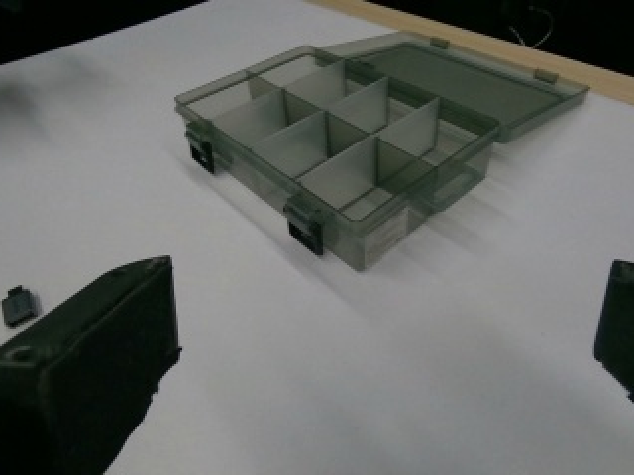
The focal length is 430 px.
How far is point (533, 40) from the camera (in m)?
1.464
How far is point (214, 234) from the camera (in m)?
0.276
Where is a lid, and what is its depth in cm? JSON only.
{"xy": [520, 94], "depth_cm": 36.4}
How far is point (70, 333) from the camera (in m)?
0.061
